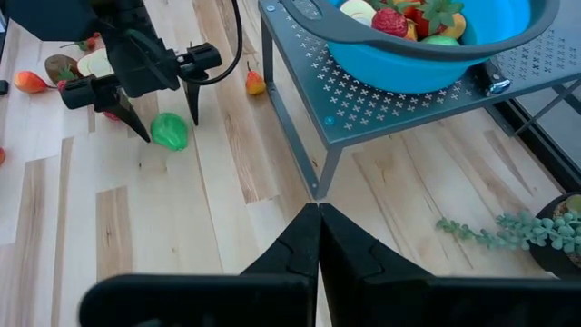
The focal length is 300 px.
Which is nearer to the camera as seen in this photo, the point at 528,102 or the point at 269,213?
the point at 269,213

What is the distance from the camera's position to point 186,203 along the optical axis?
0.365 meters

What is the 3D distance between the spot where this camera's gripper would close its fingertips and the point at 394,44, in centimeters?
14.7

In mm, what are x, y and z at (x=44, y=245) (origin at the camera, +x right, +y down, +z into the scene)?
(-284, 93, 335)

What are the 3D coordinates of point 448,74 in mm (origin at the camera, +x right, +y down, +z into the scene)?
(131, -75, 244)

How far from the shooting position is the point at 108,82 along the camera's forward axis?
1.131 feet

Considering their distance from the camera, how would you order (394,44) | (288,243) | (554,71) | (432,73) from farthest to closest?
(554,71) > (432,73) > (394,44) > (288,243)

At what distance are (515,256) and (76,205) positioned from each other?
20.86 inches

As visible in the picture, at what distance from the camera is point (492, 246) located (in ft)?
1.098

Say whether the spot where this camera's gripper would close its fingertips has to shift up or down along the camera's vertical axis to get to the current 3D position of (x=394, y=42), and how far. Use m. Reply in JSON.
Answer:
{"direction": "up", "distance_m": 0.100}

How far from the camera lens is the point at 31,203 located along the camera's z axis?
360mm

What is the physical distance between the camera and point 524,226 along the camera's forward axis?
0.303 meters

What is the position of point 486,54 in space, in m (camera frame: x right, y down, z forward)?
(0.133, -0.075, 0.199)

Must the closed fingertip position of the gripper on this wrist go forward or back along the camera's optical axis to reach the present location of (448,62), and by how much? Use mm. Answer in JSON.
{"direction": "forward", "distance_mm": 98}

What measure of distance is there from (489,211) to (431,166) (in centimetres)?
8.8

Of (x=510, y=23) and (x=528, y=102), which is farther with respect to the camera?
(x=528, y=102)

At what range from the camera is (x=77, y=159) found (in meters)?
0.391

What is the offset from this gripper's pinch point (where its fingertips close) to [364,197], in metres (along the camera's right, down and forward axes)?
(0.083, 0.024, 0.266)

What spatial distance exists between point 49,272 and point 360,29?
1.301 ft

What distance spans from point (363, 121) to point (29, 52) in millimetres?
571

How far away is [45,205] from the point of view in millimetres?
359

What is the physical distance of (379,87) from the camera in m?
0.266

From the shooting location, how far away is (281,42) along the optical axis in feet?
1.028

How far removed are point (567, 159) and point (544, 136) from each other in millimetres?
40

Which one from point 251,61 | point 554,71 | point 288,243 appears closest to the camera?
point 288,243

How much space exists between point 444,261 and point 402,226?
0.191ft

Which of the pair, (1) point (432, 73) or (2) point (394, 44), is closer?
(2) point (394, 44)
